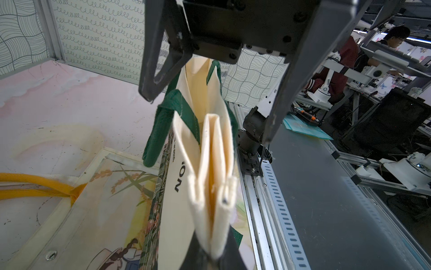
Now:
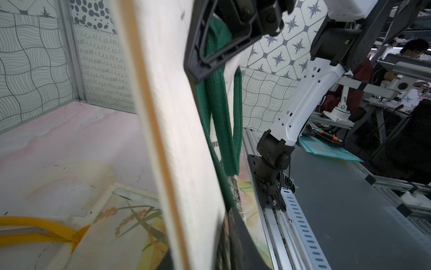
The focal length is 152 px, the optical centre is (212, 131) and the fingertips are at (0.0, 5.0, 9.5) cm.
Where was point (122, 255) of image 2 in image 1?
[119, 209]
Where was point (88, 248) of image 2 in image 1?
[86, 202]
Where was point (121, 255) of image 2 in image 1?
[118, 209]
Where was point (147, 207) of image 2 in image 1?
[140, 171]
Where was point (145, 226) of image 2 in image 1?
[138, 187]
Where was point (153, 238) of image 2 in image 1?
[146, 196]
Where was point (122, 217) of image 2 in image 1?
[117, 178]
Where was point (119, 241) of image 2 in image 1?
[115, 197]
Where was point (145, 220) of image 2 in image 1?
[138, 182]
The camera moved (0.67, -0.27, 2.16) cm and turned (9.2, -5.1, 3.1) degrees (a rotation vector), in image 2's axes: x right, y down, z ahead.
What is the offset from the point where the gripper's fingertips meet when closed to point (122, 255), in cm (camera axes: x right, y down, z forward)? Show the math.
Same point in image 1: (119, 209)
Lens distortion: small, but non-square pixels can throw off triangulation
Depth by eye ~ 24.4 cm
Right of the camera ~ -14.4 cm
Down from the camera ~ 18.8 cm
Offset = (right, down, depth) - fingertips = (-14.4, 18.8, 24.4) - (0.0, 5.0, 9.5) = (-14.4, 13.8, 14.9) cm
Would the fingertips close on that exact spot? no
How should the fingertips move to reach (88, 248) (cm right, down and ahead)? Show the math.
Same point in image 1: (86, 202)
Lens distortion: small
Corrected for the turn = (86, 202) rotated by (-9.2, 5.1, -3.1) degrees = (102, 235)
Shift in x = 102 - 88 = 14 px
Pixels from centre = 102 - 212 = -110 px
Depth = (focal length * move right - pixels from centre * move ahead) / shift = (152 * 0.67 - (-110) * 2.16) / 14 = (101.84 - (-237.6)) / 14 = 339.44 / 14 = 24.2 cm
Right of the camera ~ -19.8 cm
Down from the camera ~ 17.6 cm
Offset = (right, down, depth) - fingertips = (-19.8, 17.6, 24.2) - (0.0, 5.0, 9.5) = (-19.8, 12.6, 14.7) cm
Would the fingertips close on that exact spot? no
